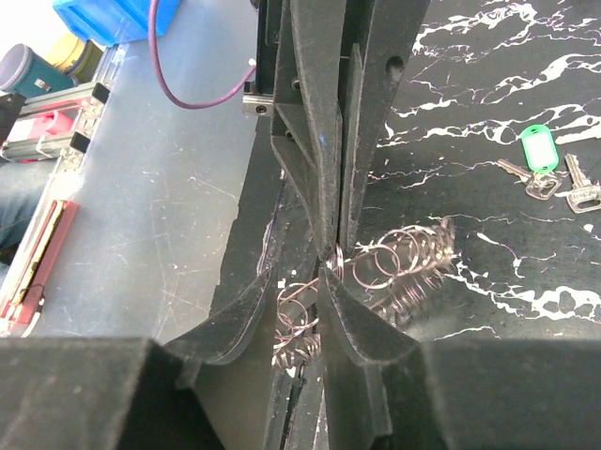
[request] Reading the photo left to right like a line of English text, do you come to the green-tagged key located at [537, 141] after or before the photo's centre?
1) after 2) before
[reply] 1
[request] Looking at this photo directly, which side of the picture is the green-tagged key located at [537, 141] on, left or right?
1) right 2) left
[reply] 1
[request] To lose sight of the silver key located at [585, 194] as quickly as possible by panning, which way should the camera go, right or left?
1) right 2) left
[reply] 2
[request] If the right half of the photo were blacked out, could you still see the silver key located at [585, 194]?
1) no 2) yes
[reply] 1
